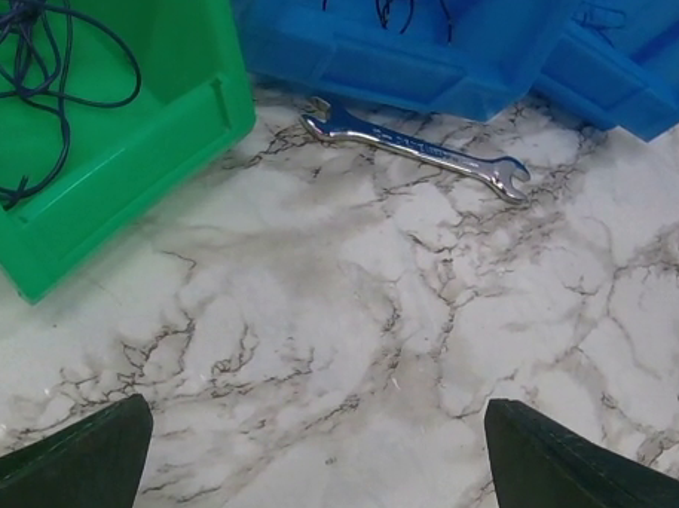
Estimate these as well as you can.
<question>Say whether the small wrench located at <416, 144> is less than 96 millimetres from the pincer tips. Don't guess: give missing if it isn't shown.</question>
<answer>No.</answer>
